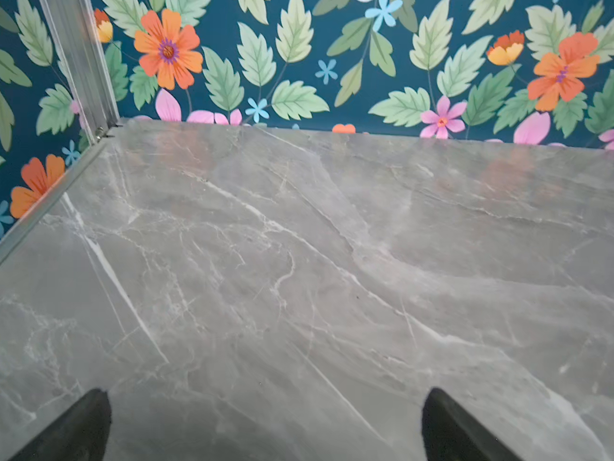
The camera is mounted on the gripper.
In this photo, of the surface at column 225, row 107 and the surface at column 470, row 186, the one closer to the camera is the surface at column 470, row 186.
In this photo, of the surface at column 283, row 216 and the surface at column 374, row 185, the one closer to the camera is the surface at column 283, row 216.
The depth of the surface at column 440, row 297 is 25.3 centimetres.
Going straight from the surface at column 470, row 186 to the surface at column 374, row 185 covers 10.7 centimetres.
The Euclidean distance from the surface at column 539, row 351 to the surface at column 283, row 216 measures 20.6 centimetres.
